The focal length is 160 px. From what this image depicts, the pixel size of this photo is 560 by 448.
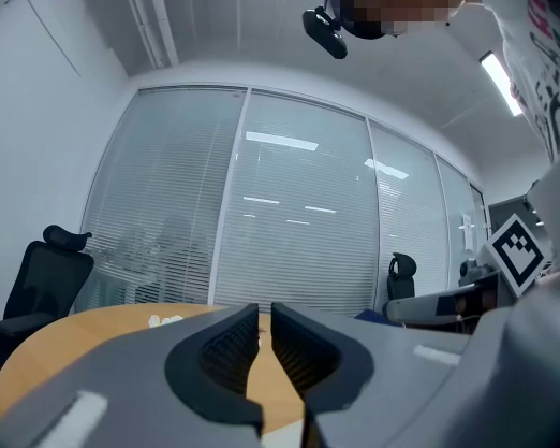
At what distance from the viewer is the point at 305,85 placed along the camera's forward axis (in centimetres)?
125.9

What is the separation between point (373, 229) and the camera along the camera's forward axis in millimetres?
1129

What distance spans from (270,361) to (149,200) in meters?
1.083

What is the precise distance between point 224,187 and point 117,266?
0.886 m

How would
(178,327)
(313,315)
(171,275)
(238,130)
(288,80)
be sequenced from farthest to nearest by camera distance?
(288,80) > (238,130) > (171,275) > (313,315) > (178,327)

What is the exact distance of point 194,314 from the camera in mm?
621

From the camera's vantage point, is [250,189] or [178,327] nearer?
[178,327]

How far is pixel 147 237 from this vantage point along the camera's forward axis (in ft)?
2.635

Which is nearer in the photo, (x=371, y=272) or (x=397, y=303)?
(x=397, y=303)

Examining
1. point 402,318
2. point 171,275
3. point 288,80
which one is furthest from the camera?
point 288,80

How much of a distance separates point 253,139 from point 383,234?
118.6cm

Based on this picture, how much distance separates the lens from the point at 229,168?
962 mm

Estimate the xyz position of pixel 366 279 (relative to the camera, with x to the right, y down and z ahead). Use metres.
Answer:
(0.616, 0.391, 1.051)

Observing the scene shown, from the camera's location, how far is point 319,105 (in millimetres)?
1244

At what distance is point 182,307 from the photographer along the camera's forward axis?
663mm

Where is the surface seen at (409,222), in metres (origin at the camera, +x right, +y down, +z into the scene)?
(1.131, -0.012, 1.229)

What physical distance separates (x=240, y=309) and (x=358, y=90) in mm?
2219

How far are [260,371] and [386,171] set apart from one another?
1594 mm

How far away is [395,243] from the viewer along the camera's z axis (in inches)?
45.40

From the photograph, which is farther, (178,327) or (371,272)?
(371,272)

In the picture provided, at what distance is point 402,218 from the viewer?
1.215 meters

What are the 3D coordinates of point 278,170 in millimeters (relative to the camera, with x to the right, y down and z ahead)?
(-8, -358, 1046)

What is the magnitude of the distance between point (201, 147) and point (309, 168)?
76.3 cm
